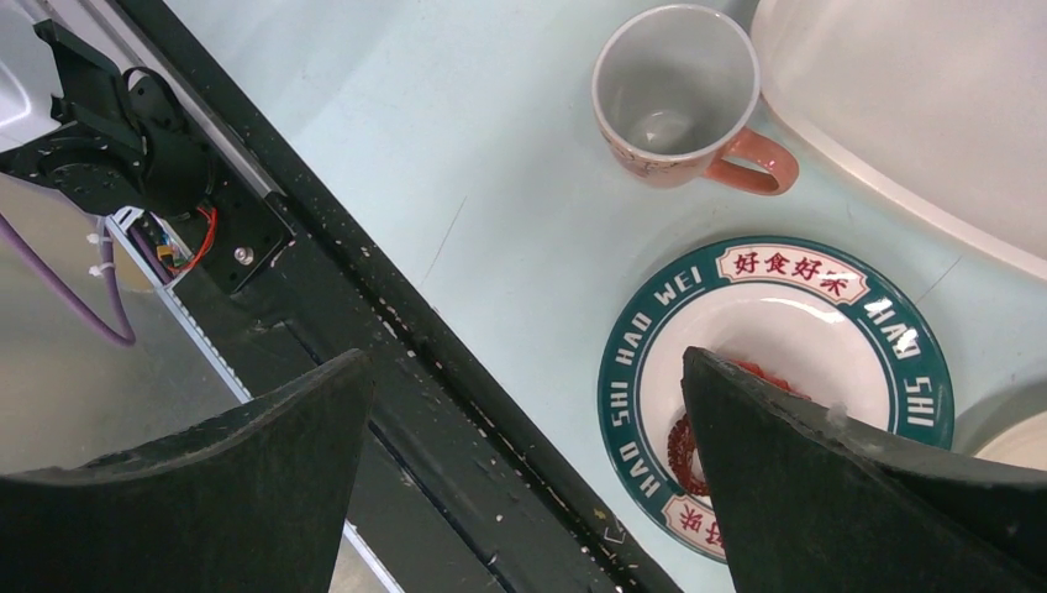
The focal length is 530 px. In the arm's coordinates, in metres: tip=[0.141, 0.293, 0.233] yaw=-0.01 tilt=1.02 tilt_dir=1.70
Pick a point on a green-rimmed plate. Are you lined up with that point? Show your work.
Green-rimmed plate: pixel (772, 299)
Spot straight below the gripper: (599, 360)
Gap right in the image: about 0.110 m
Gap up in the image: about 0.038 m
Image right, in the arm's axes = (cos(yaw), sin(yaw)) = (cos(-0.01), sin(-0.01)) = (1.000, -0.010)
Image up, in the arm's axes = (-sin(yaw), cos(yaw)) = (0.010, 1.000)
Move = gap right * image right + gap up * image up = 0.110 * (1.000, -0.010) + 0.038 * (0.010, 1.000) = (0.110, 0.037) m
New position = tip + move = (0.141, 0.293) + (0.110, 0.037) = (0.251, 0.330) m
Length of the move = sqrt(0.110^2 + 0.037^2) = 0.116 m
Lined up (within 0.02 m)? 0.116 >= 0.02, so no
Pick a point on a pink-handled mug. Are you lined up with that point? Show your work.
Pink-handled mug: pixel (678, 67)
Spot straight below the gripper: (599, 360)
Gap right in the image: about 0.054 m
Gap up in the image: about 0.167 m
Image right, in the arm's axes = (cos(yaw), sin(yaw)) = (cos(-0.01), sin(-0.01)) = (1.000, -0.010)
Image up, in the arm's axes = (-sin(yaw), cos(yaw)) = (0.010, 1.000)
Move = gap right * image right + gap up * image up = 0.054 * (1.000, -0.010) + 0.167 * (0.010, 1.000) = (0.056, 0.166) m
New position = tip + move = (0.141, 0.293) + (0.056, 0.166) = (0.197, 0.459) m
Length of the move = sqrt(0.056^2 + 0.166^2) = 0.175 m
Lined up (within 0.02 m)? 0.175 >= 0.02, so no
